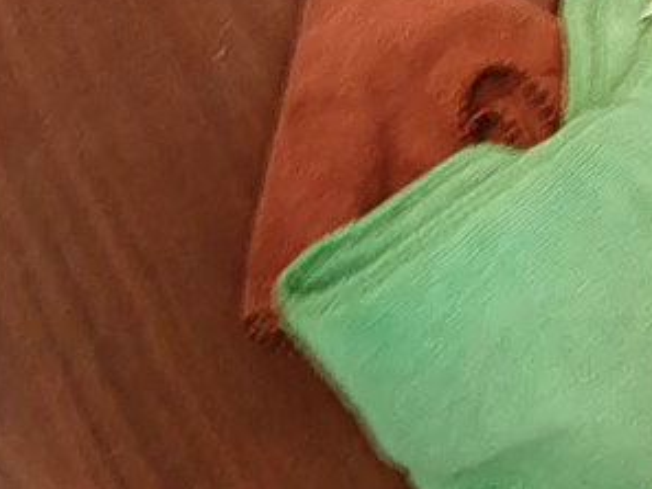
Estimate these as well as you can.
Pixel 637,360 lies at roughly 19.9 centimetres from the camera.
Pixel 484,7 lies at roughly 25.2 centimetres from the camera.
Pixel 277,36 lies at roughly 25.1 centimetres from the camera.
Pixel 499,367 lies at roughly 18.1 centimetres from the camera.
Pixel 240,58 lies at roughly 24.6 centimetres from the camera.
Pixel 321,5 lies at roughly 24.2 centimetres from the camera.
